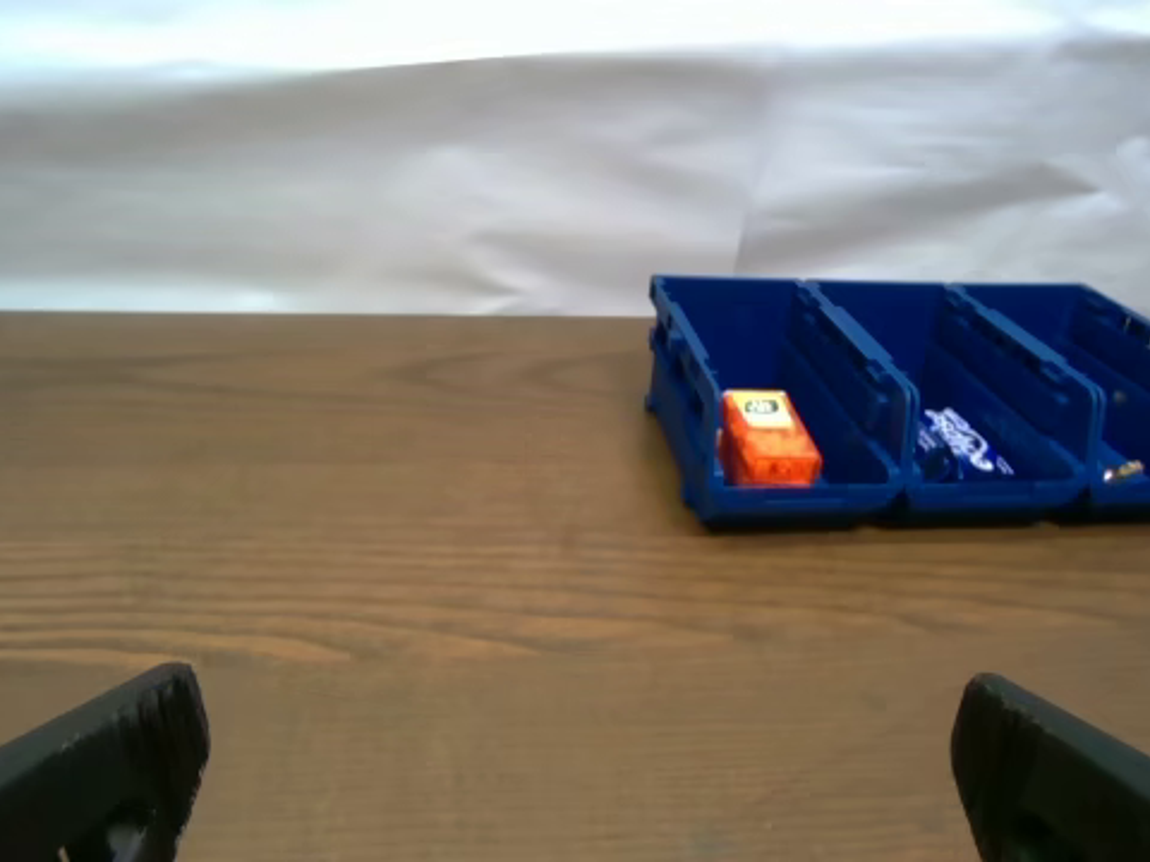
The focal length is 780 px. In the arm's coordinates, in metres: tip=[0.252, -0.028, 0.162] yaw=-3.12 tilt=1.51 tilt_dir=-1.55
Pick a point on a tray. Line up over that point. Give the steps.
Tray: pixel (959, 501)
Where the gripper would land: below the picture
Error right in the picture ≈ 0.195 m
Error up in the picture ≈ 0.272 m
Picture right, in the arm's axes = (cos(yaw), sin(yaw)) = (cos(-3.12), sin(-3.12)) = (-1.000, -0.022)
Picture up, in the arm's axes = (-sin(yaw), cos(yaw)) = (0.022, -1.000)
Move = error right × picture right + error up × picture up = 0.195 × (-1.000, -0.022) + 0.272 × (0.022, -1.000) = (-0.189, -0.276) m
Goal = tip + move = (0.252, -0.028) + (-0.189, -0.276) = (0.063, -0.304) m
Length of the move = √((-0.189)² + (-0.276)²) = 0.335 m
Lined up before moving (within 0.02 m)? 0.335 ≥ 0.02, so no
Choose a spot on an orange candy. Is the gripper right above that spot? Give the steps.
Orange candy: pixel (765, 436)
Where the gripper would land: below the picture
Error right in the picture ≈ 0.093 m
Error up in the picture ≈ 0.284 m
Picture right, in the arm's axes = (cos(yaw), sin(yaw)) = (cos(-3.12), sin(-3.12)) = (-1.000, -0.022)
Picture up, in the arm's axes = (-sin(yaw), cos(yaw)) = (0.022, -1.000)
Move = error right × picture right + error up × picture up = 0.093 × (-1.000, -0.022) + 0.284 × (0.022, -1.000) = (-0.087, -0.286) m
Goal = tip + move = (0.252, -0.028) + (-0.087, -0.286) = (0.165, -0.314) m
Length of the move = √((-0.087)² + (-0.286)²) = 0.299 m
Lined up (within 0.02 m)? 0.299 ≥ 0.02, so no
